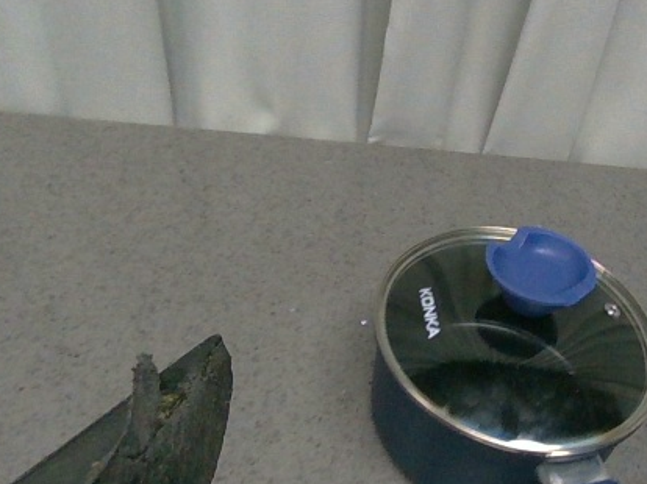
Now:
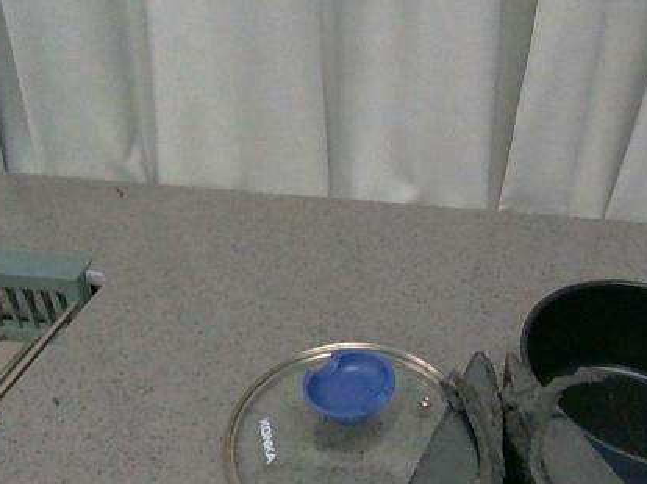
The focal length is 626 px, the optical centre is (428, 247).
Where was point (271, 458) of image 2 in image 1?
hidden
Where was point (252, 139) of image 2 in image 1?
[73, 54]
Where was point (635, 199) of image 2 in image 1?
[514, 133]
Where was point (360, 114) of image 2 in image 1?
[205, 28]
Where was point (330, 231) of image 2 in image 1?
[171, 168]
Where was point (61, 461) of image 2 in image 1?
out of view
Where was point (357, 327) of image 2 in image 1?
[198, 284]
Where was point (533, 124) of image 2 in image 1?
[405, 47]
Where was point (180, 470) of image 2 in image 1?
out of view
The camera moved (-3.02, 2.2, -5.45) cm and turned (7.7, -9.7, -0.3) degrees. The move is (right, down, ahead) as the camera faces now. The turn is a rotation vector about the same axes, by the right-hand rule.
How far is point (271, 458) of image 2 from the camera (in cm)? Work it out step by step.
In image 1: hidden, so can't triangulate
Estimated depth ≈ 40.5 cm
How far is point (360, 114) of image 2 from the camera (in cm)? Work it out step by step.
In image 1: (205, 28)
Lens distortion: small
Without the rotation = (205, 28) rotated by (-7.7, 9.7, 0.3) degrees = (325, 125)
Shift in x = 325 - 360 = -35 px
Pixels from centre = 325 - 428 = -103 px
Depth = (focal length × move right - pixels from centre × move ahead) / shift = (626 × (-3.02) - (-103) × (-5.45)) / (-35) = (-1890.52 - 561.35) / (-35) = -2451.87 / (-35) = 70.1 cm
